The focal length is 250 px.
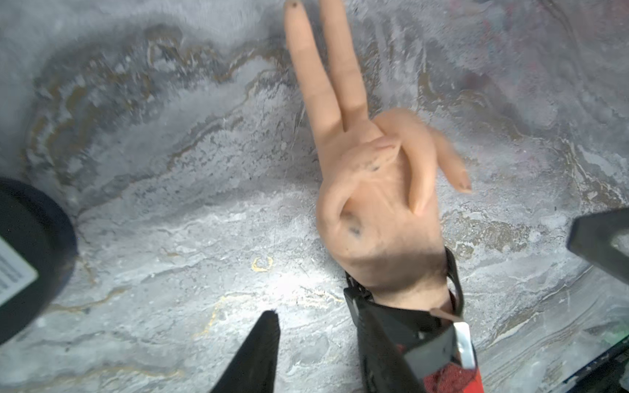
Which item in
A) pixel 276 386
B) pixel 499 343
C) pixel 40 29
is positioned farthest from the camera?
pixel 499 343

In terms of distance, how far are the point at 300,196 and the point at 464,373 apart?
0.142 m

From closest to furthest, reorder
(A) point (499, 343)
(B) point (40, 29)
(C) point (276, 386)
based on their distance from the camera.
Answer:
(B) point (40, 29) → (C) point (276, 386) → (A) point (499, 343)

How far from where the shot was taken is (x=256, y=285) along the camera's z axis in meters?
0.174

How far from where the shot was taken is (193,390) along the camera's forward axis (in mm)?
172

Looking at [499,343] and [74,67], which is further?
[499,343]

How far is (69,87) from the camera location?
0.133 metres

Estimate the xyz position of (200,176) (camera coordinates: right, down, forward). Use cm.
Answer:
(-7.2, -1.2, 15.6)

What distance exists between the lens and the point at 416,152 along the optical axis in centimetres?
12.7

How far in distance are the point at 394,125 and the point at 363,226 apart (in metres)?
0.054

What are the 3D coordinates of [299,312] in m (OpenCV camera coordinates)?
(-0.011, 0.080, 0.186)

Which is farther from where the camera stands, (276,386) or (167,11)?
(276,386)

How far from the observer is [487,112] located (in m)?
0.210

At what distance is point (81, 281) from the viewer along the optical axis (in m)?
0.146

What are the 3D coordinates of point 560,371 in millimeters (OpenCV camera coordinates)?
(278, 185, 280)

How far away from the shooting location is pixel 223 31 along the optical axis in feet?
0.488

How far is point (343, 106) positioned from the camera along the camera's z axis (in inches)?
5.50

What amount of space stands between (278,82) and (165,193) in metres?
0.097

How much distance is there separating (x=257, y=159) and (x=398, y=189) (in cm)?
9.1

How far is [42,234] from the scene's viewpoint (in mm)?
121

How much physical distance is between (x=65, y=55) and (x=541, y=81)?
0.361 m

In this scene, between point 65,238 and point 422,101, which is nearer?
point 65,238

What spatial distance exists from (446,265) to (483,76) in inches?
6.24
